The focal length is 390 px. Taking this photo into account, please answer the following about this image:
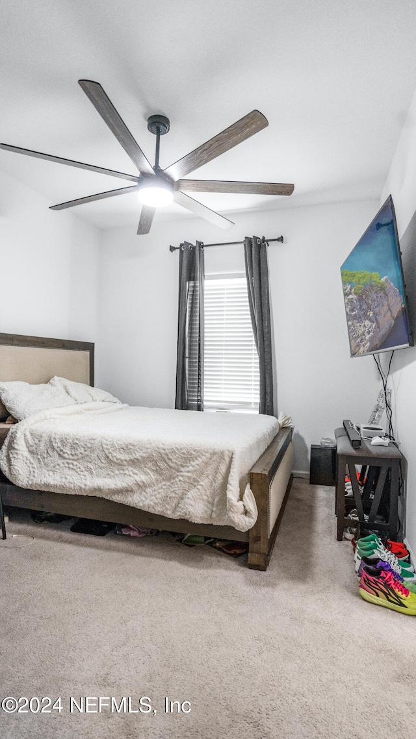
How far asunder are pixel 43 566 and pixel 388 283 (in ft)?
8.59

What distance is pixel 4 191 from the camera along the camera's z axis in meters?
3.46

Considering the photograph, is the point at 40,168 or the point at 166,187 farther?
the point at 40,168

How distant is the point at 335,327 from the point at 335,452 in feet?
4.17

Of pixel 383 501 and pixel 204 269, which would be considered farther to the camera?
pixel 204 269

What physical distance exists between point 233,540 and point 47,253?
327 centimetres

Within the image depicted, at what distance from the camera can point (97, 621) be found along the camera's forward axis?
172cm

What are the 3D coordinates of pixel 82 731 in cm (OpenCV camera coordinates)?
(-38, 111, 121)

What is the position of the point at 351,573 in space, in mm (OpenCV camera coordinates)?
(780, 1112, 2145)

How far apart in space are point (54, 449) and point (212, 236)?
2942 millimetres

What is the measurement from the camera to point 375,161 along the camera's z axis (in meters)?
3.19

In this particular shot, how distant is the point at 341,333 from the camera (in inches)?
159

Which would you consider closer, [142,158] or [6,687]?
[6,687]

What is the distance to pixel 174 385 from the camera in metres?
4.61

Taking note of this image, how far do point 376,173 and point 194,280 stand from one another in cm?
203

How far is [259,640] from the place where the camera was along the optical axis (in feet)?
5.27

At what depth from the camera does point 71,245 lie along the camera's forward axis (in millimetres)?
4371

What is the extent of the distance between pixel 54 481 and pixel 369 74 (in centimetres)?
316

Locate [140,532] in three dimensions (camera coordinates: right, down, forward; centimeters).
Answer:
(-44, 107, 258)

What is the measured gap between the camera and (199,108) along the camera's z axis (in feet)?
8.48

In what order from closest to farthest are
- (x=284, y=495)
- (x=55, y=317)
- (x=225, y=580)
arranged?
(x=225, y=580) → (x=284, y=495) → (x=55, y=317)

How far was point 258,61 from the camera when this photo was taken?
219 cm

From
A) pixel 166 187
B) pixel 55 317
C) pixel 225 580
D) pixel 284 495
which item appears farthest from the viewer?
pixel 55 317
